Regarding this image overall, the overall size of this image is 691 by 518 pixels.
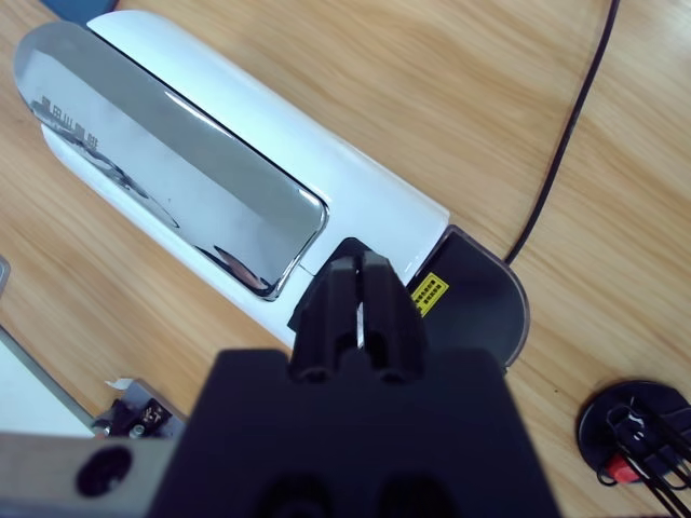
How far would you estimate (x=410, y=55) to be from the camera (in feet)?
1.026

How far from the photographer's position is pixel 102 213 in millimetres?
404

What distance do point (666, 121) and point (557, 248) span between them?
0.474 feet

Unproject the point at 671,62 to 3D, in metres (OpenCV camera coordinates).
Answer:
(0.283, -0.190, 0.270)

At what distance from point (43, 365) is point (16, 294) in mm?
110

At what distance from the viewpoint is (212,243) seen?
0.136 m

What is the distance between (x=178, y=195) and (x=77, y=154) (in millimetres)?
63

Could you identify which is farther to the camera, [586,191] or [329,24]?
[329,24]

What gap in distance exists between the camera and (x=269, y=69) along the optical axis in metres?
0.341

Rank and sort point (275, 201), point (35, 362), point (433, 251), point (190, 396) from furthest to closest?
point (35, 362) > point (190, 396) > point (433, 251) > point (275, 201)

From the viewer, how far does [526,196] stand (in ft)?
1.011

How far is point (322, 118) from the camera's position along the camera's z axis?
0.337 metres

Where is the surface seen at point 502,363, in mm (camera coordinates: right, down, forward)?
(78, 47, 168)

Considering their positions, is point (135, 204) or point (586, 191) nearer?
point (135, 204)

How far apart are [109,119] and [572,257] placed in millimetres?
361

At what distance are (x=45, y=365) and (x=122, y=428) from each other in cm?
18.8

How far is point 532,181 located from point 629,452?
0.884 feet

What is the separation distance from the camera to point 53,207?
0.418 metres

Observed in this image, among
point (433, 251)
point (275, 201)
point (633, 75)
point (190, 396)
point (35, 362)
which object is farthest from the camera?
point (35, 362)

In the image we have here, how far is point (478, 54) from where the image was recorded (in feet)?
0.988

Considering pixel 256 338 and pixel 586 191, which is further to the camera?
pixel 256 338

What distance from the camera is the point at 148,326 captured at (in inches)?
16.12

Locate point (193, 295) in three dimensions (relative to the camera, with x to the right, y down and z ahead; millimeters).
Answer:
(-196, 26, 392)
